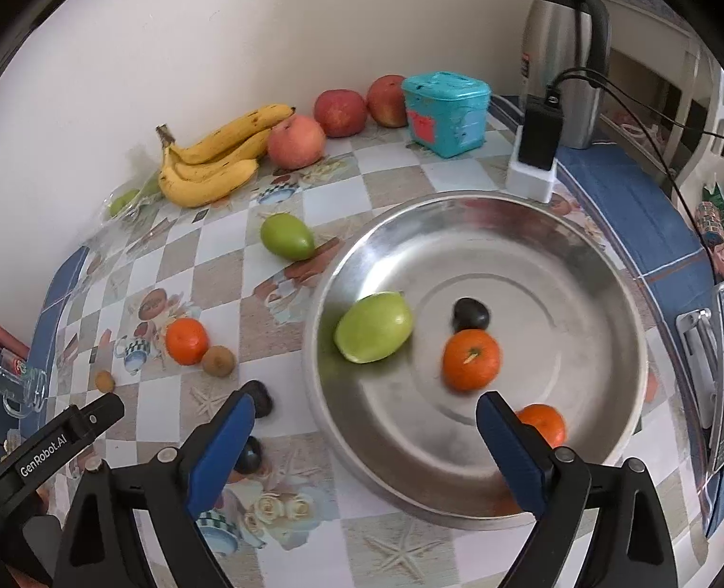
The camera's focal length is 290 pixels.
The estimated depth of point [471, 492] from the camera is 5.1 inches.
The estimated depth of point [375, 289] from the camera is 8.7 inches.
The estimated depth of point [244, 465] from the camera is 6.1 inches.
